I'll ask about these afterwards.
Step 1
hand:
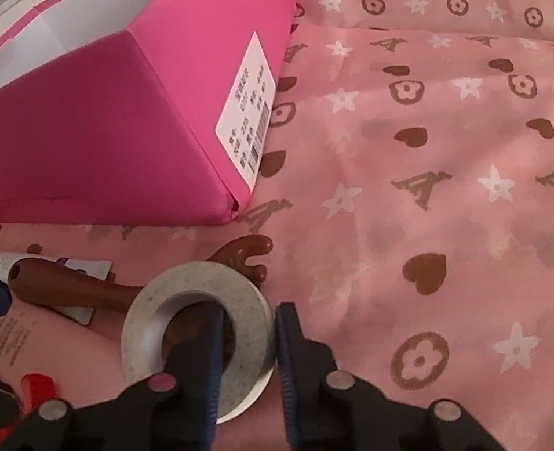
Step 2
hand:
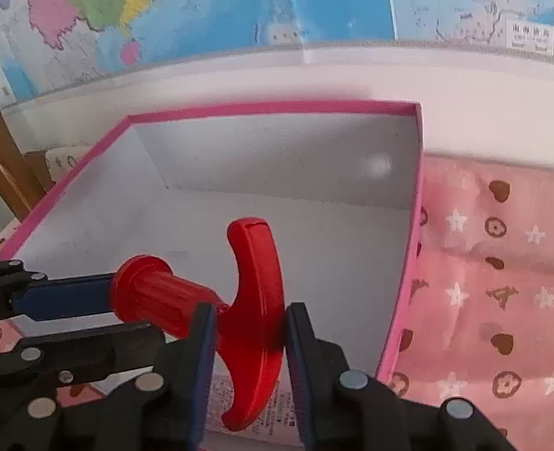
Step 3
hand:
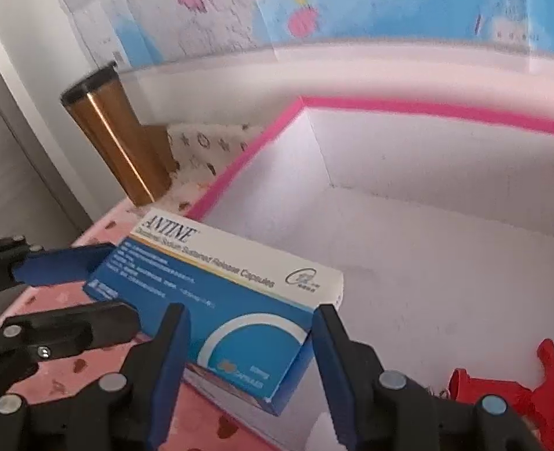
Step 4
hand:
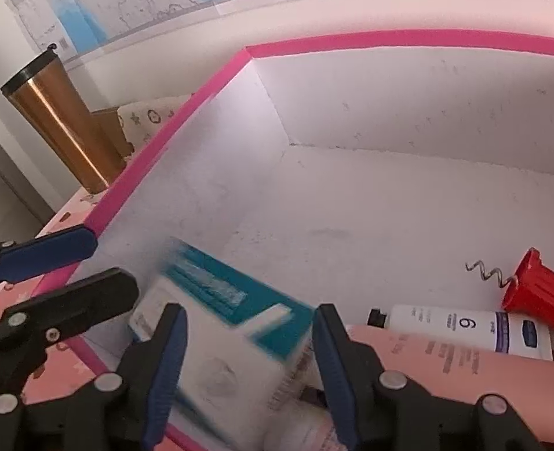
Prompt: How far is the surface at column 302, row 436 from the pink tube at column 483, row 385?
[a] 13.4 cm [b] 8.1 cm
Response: b

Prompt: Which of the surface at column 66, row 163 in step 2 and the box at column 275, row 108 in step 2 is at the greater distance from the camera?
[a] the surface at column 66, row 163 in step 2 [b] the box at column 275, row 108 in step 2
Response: a

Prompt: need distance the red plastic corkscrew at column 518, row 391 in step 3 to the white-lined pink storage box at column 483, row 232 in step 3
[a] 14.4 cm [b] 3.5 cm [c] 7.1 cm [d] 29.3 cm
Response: a

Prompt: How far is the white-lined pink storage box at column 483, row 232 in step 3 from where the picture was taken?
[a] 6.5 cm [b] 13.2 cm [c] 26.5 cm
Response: c

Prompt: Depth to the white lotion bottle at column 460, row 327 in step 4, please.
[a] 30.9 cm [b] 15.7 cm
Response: b

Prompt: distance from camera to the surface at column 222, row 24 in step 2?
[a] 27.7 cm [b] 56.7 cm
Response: a

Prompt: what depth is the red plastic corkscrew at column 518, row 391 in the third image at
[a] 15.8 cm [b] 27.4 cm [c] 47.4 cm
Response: a

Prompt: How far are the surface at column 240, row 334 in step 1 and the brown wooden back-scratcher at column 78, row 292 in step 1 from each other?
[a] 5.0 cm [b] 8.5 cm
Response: b

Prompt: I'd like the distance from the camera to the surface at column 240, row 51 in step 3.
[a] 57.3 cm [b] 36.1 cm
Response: b

